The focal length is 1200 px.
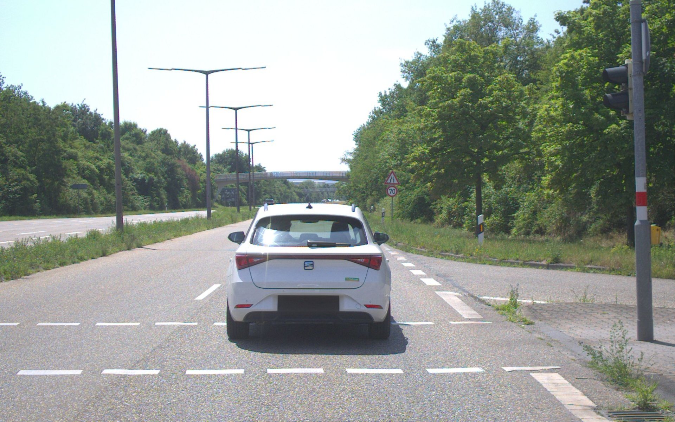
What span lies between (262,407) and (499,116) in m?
35.4

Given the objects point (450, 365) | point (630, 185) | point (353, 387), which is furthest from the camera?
point (630, 185)

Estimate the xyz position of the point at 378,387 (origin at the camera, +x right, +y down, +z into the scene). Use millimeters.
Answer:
(350, 1439, 9653)

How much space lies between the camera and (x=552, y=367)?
425 inches

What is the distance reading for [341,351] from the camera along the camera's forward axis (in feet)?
39.3

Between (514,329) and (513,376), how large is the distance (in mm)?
3581

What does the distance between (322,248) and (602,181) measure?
23654mm

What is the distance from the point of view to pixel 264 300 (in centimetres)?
1149

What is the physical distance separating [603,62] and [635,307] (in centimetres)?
1873

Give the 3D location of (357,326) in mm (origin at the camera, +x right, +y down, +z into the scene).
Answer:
(214, 1140, 11539)

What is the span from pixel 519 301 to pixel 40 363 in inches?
334

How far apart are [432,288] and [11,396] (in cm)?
1159

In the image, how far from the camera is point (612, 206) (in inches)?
1550

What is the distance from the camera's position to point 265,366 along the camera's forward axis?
1079 cm

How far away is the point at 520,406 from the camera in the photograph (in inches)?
348

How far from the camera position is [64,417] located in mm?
8279

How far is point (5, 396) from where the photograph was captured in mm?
9093

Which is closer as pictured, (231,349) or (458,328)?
(231,349)

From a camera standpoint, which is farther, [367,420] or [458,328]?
[458,328]

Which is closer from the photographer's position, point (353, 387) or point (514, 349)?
point (353, 387)

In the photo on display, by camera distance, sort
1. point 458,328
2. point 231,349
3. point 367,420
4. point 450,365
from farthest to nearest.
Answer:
1. point 458,328
2. point 231,349
3. point 450,365
4. point 367,420

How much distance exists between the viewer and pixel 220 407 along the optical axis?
28.9ft

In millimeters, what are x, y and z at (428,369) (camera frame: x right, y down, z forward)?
(828, 1438, 10692)
